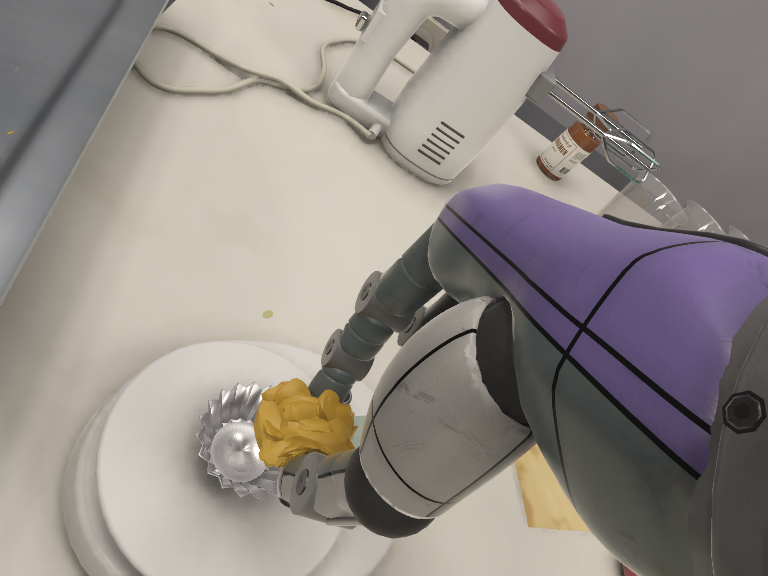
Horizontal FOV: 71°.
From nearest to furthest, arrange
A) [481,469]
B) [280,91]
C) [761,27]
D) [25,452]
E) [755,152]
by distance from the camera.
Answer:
[481,469]
[25,452]
[280,91]
[761,27]
[755,152]

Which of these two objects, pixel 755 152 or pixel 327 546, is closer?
pixel 327 546

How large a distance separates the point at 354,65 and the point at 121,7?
0.210 meters

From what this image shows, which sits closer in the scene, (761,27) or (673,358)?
(673,358)

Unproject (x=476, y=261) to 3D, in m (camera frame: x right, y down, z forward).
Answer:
(0.018, -0.005, 0.107)

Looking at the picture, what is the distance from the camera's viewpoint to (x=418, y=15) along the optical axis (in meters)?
0.434

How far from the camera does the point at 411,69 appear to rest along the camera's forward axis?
641mm

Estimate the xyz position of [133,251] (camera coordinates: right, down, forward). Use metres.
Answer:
(-0.142, -0.021, 0.302)

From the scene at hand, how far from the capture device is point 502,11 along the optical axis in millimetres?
415

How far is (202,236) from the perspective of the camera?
33.5 centimetres

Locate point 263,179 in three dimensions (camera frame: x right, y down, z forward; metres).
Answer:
(-0.089, -0.080, 0.395)

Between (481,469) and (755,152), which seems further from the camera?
(755,152)

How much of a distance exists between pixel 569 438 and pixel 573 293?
0.065 ft

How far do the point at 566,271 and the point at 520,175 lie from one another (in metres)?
0.616

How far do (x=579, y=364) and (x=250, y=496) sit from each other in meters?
0.195

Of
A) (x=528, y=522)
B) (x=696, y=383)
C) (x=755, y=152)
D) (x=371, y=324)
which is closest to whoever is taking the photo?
(x=696, y=383)

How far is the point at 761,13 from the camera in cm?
80.2

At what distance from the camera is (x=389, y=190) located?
48.1 centimetres

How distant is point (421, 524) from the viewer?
11.3 centimetres

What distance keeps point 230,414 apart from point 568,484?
0.191m

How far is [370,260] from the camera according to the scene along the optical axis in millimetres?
413

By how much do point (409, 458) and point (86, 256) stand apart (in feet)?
0.827

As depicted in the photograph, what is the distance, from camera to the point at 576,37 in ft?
2.799
